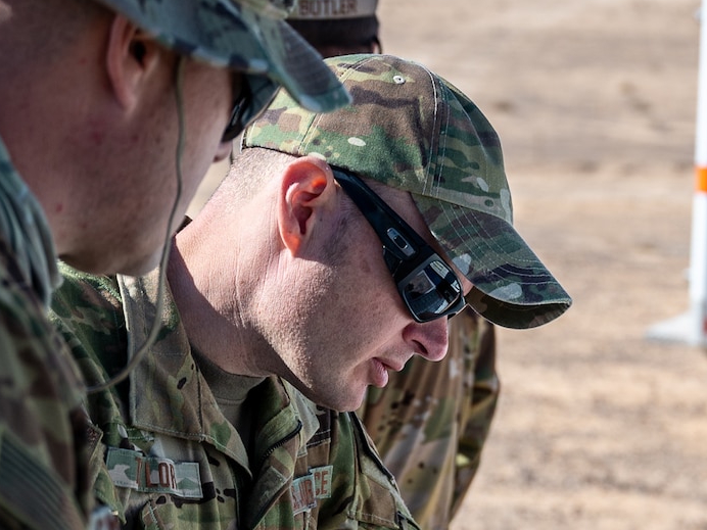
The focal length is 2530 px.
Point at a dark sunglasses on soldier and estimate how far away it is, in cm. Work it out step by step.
Pixel: (408, 256)
Edges: (344, 171), (449, 314)
Span in the image = sqrt((449 - 344)**2 + (314 - 171)**2) = 177 px
Physical span ~ 13.9 cm
Depth = focal length * physical span / span in the image = 2530 * 13.9 / 177 = 198.7 cm
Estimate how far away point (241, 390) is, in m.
1.966
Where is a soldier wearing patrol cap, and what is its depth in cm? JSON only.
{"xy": [301, 465], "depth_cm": 198.2}
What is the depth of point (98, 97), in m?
1.488
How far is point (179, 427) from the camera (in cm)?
186.7
